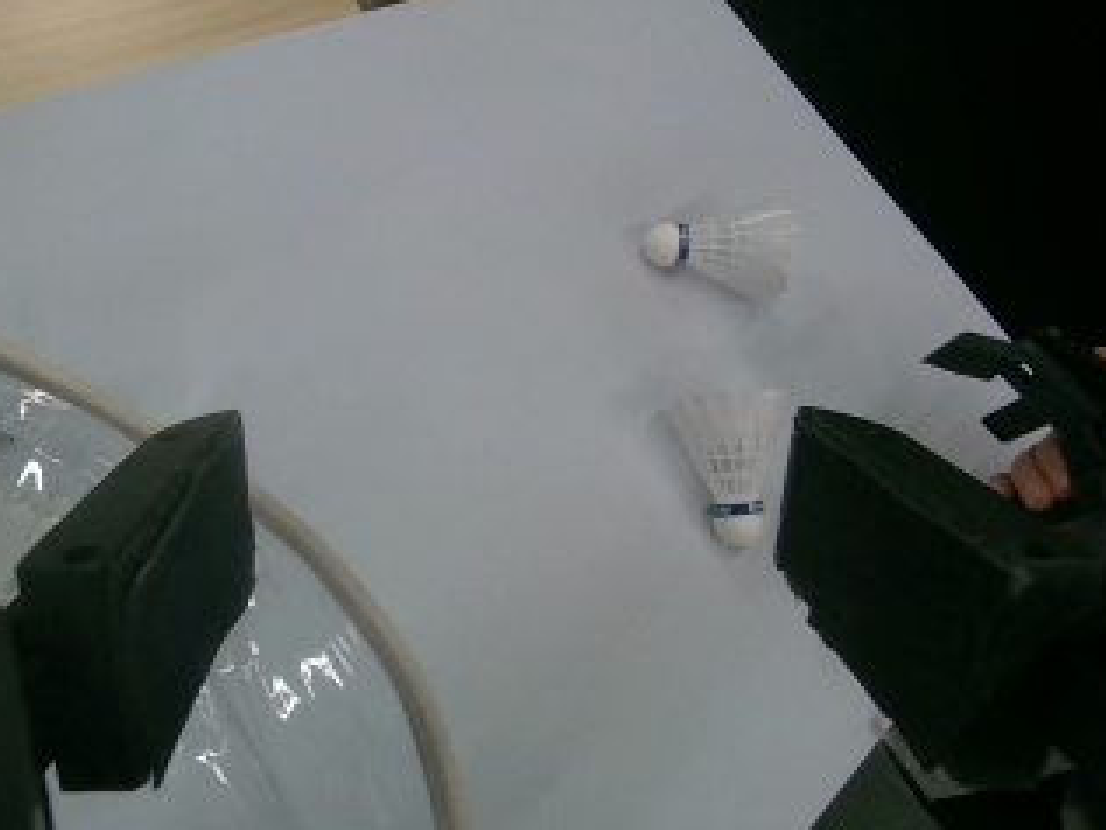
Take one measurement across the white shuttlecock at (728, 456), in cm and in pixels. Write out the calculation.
Physical size ≈ 8.0 cm
Edges: (728, 390), (728, 544)
Size in the image = 544 - 390 = 154 px
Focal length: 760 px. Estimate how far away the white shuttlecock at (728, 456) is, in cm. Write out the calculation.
Depth = focal length · physical size / size in the image = 760 · 8.0 / 154 = 39.5 cm
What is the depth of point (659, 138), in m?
0.50
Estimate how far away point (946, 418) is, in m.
0.49
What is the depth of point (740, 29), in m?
0.57
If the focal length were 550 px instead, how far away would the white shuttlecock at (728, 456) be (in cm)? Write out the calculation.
Depth = focal length · physical size / size in the image = 550 · 8.0 / 154 = 28.6 cm
